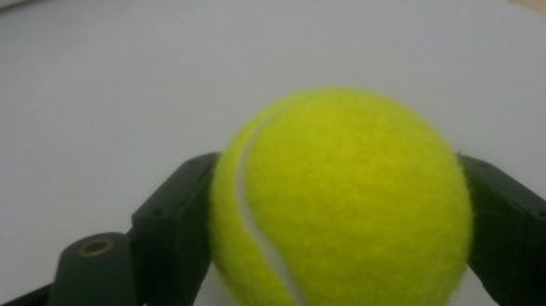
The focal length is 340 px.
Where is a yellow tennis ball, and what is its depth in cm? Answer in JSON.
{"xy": [342, 217], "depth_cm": 7.0}
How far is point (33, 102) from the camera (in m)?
0.166
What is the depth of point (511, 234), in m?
0.072
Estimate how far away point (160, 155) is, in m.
0.153
